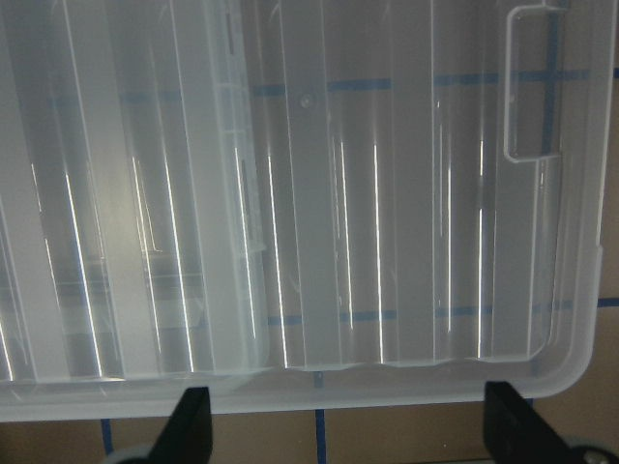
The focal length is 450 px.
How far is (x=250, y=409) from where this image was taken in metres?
0.313

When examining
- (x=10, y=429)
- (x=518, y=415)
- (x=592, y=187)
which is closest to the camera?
(x=518, y=415)

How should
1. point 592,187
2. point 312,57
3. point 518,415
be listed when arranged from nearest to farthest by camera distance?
1. point 518,415
2. point 592,187
3. point 312,57

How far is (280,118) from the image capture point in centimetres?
44.2

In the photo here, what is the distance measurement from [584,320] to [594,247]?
0.046 meters

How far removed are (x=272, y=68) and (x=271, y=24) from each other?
0.127 ft

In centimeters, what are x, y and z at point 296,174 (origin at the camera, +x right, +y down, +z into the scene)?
(-1.5, -5.8, 45.4)

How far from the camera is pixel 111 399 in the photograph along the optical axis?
0.329 meters

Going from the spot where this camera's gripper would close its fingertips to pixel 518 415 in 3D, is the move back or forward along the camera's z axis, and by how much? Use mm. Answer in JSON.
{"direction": "back", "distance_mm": 37}

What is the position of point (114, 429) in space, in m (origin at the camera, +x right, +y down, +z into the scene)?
(-0.227, 0.229, 0.518)

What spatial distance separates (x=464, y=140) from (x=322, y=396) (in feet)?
0.942

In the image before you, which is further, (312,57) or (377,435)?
(377,435)

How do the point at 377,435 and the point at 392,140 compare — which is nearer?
the point at 392,140

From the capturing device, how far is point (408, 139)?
0.448 m

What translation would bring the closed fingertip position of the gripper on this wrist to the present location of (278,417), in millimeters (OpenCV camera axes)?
(-50, 155, 357)

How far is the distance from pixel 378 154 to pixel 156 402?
29.8 cm

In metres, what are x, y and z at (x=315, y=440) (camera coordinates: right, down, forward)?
(0.005, 0.243, 0.524)

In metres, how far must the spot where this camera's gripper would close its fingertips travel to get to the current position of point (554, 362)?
0.201

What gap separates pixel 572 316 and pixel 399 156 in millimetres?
224

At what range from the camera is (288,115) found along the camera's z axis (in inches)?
17.31

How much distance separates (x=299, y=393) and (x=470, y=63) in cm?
34.1

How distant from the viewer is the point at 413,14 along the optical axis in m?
0.422

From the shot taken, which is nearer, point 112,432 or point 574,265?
point 574,265

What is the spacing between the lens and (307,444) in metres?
0.526

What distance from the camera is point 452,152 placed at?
45.1cm

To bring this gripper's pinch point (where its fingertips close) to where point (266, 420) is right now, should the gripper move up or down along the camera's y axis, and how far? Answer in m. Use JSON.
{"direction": "down", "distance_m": 0.160}

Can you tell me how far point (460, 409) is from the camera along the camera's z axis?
0.518 m
